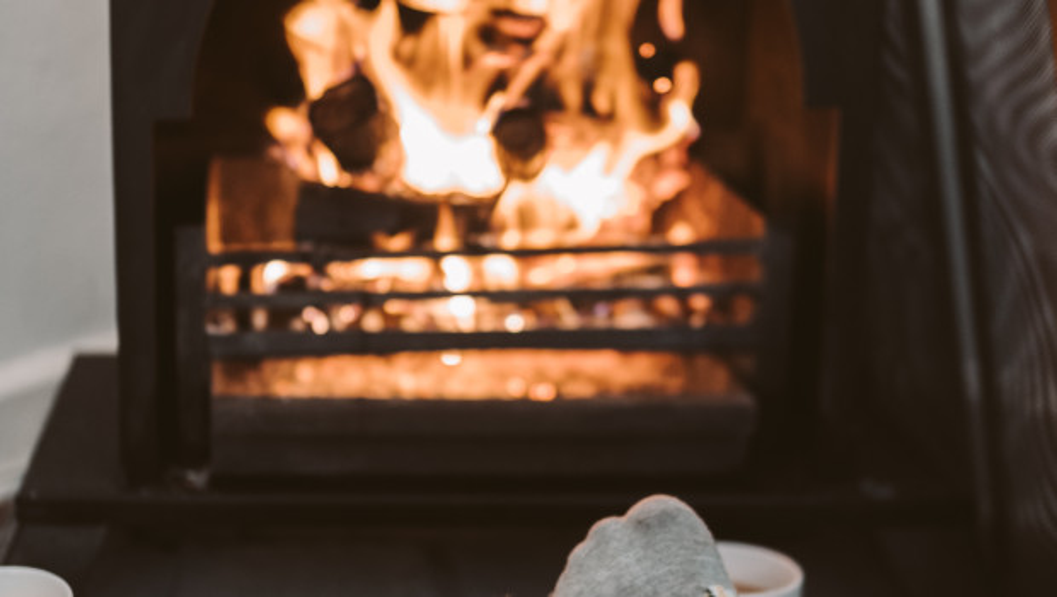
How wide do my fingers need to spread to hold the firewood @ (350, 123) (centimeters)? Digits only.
6.6

